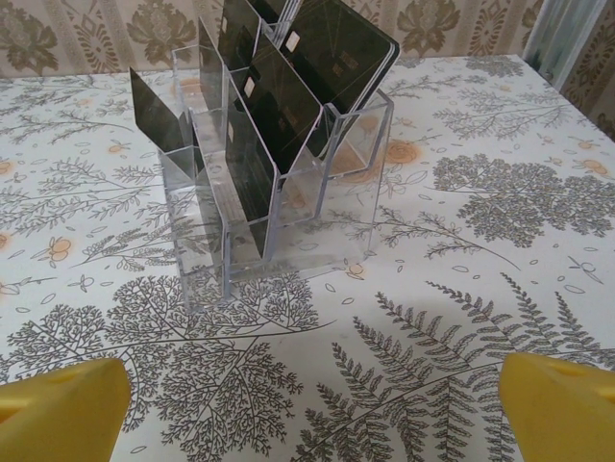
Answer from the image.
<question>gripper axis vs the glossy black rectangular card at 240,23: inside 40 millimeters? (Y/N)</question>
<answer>N</answer>
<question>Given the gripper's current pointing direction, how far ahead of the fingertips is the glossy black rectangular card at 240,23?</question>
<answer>19.6 centimeters more.</answer>
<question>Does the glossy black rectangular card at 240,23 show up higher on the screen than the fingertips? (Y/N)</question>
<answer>Y.</answer>
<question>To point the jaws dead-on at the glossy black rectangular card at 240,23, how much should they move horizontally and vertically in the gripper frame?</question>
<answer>It's 4.3 centimeters left and 9.0 centimeters up.</answer>
